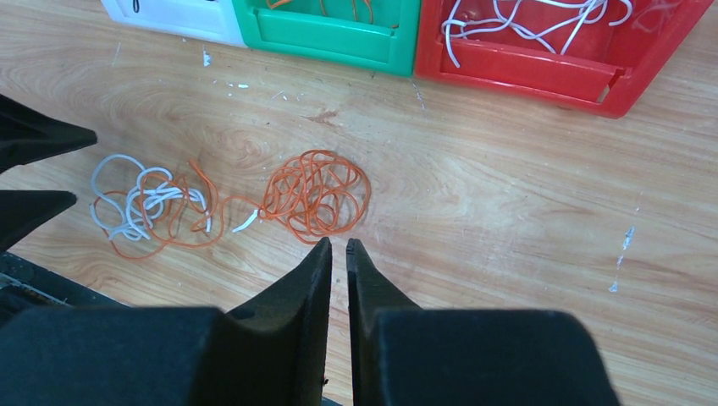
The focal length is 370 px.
What is the depth gap between the gripper fingertips and the green tray at (290, 29), along the approach direction only?

Roughly 15.3 cm

What's the forward offset of the red bin at (594, 79) from the fingertips along the tool axis?

Roughly 9.1 cm

Which way is the red bin at (594, 79) from the gripper, left or right?

Right

